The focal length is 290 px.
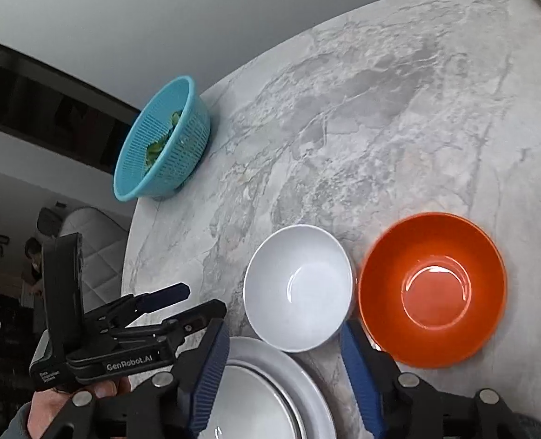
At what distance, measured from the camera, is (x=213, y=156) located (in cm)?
46.3

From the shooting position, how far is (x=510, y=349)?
0.146 m

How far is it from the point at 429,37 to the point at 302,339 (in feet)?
1.320

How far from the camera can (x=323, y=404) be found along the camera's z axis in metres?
0.204

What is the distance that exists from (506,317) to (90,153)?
12.464 ft

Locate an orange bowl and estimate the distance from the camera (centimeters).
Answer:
(433,289), 19.9 centimeters

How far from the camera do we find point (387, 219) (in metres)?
0.252

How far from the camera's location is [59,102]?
2370 millimetres

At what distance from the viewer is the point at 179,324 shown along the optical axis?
7.35 inches

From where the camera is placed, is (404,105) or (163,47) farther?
(163,47)

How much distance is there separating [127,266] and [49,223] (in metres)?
1.576

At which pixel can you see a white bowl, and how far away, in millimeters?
(298, 287), 288 millimeters

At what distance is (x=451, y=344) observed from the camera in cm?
16.2

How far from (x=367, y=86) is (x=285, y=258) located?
237 mm

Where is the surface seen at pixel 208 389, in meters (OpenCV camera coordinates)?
(-0.022, 0.057, 0.082)

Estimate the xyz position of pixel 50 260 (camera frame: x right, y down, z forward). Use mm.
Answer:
(-147, 22, 148)

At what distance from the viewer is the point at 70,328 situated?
150 mm

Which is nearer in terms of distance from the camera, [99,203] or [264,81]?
[264,81]

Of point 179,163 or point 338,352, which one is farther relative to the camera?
point 179,163
